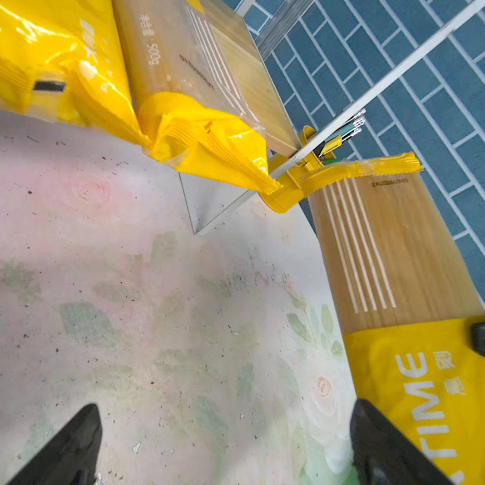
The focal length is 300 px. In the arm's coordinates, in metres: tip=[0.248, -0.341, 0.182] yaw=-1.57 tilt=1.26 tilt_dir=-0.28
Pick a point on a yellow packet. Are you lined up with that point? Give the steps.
Yellow packet: at (442, 393)
Where the gripper would land, going straight down: (41, 467)
Offset right in the image ≈ 0.137 m
Offset up in the image ≈ 0.022 m
Image right, in the arm's axes = (cos(yaw), sin(yaw)) = (cos(-1.57), sin(-1.57)) = (0.001, -1.000)
Image up, in the arm's axes = (-sin(yaw), cos(yaw)) = (1.000, 0.001)
Move = offset right × image right + offset up × image up = 0.137 × (0.001, -1.000) + 0.022 × (1.000, 0.001) = (0.022, -0.137) m
New position = tip + move = (0.248, -0.341) + (0.022, -0.137) = (0.270, -0.478) m
Distance to move = √(0.022² + (-0.137)²) = 0.139 m
Lined up (within 0.02 m)? 0.139 ≥ 0.02, so no
